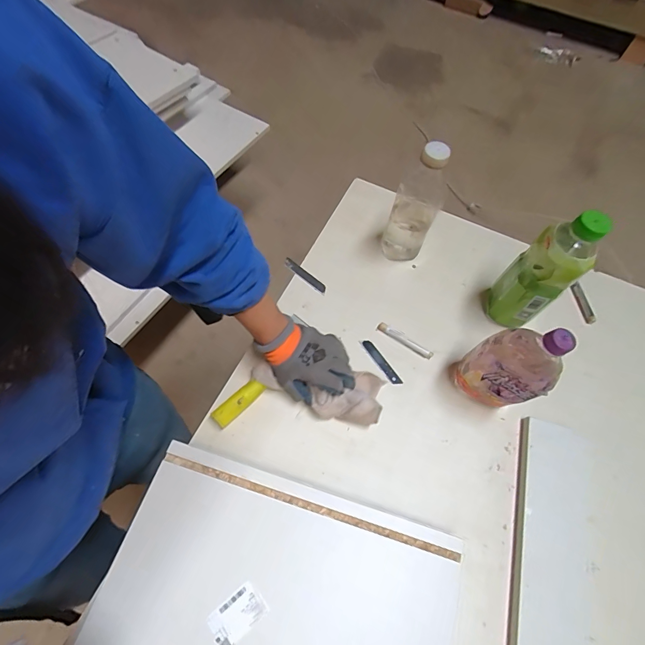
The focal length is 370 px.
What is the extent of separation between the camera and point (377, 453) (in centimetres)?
54.2

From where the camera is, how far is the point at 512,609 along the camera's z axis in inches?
18.30

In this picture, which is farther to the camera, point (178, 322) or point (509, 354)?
point (178, 322)

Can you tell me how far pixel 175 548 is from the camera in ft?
2.04

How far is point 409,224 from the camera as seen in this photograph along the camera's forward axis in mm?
674

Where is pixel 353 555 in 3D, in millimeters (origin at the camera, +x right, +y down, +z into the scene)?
(50, 375, 594)

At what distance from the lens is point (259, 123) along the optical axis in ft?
3.97

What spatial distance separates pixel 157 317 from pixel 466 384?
1.22 metres

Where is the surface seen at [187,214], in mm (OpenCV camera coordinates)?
(-123, -98, 335)

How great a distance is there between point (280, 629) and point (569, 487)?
0.48m

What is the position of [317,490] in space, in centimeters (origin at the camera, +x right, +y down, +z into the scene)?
(-0.7, 22.3, 48.8)

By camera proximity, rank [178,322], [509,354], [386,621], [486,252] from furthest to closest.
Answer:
[178,322] > [486,252] > [386,621] > [509,354]

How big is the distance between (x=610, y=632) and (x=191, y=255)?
68.3 cm

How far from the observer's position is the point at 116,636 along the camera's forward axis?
0.53 metres

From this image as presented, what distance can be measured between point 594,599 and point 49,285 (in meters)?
0.69

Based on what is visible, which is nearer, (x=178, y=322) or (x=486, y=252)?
(x=486, y=252)

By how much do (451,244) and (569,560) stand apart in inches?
20.89

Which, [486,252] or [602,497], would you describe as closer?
[602,497]

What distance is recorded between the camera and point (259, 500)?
65.5cm

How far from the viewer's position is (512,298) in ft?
1.94

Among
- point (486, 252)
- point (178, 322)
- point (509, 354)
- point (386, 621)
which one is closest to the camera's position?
point (509, 354)

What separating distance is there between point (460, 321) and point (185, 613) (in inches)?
25.76

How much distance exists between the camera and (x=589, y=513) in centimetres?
53.0
